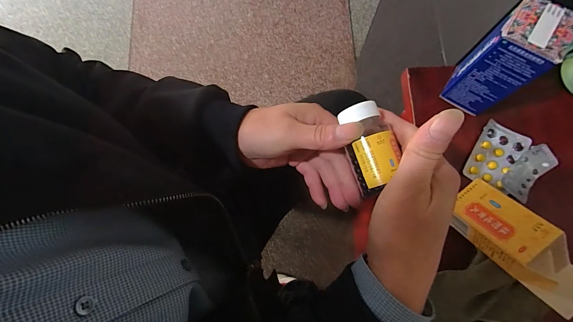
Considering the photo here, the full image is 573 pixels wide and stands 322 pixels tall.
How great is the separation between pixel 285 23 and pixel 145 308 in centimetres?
100.8

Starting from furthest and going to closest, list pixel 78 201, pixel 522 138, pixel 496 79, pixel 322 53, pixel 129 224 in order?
pixel 322 53 → pixel 522 138 → pixel 496 79 → pixel 129 224 → pixel 78 201

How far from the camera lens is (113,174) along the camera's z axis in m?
0.199

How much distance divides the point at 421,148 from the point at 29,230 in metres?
0.251

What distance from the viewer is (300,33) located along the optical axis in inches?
40.06

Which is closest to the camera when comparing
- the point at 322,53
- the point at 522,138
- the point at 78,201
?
the point at 78,201

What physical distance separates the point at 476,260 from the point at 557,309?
68 millimetres

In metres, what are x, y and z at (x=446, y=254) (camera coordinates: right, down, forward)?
(0.182, 0.107, 0.334)

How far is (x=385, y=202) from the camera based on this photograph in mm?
198

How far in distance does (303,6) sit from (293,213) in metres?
0.720

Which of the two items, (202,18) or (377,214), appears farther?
(202,18)

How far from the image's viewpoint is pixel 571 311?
9.76 inches

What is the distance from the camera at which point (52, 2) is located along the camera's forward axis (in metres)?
1.044

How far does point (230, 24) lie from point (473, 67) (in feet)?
2.966

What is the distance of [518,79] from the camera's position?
282 millimetres

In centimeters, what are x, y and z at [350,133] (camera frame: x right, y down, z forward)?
(5.1, -2.2, 23.3)

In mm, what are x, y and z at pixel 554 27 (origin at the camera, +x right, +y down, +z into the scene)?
(229, -114, 250)

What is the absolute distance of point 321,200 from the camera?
294 mm

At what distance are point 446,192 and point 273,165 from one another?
0.532 feet

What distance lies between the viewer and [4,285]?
0.152 meters

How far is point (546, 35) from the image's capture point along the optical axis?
0.248 metres

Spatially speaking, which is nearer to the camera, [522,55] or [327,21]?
[522,55]

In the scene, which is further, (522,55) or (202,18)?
(202,18)
